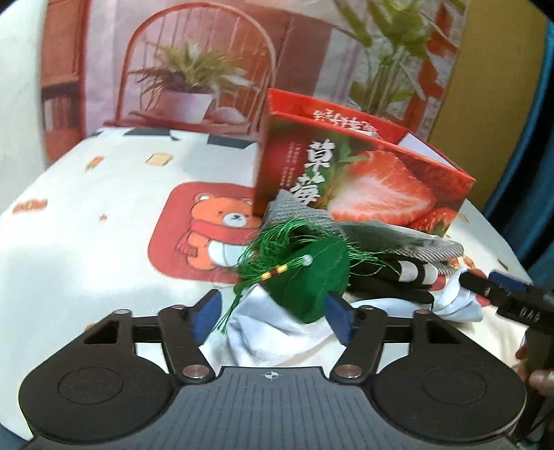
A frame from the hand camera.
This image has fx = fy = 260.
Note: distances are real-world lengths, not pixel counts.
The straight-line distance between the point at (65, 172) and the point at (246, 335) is 0.375 m.
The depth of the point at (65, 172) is 0.304 m.
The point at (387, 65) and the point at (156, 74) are 0.590 m apart.
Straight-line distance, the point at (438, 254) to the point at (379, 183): 0.116 m.
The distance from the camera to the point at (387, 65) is 0.523 m.
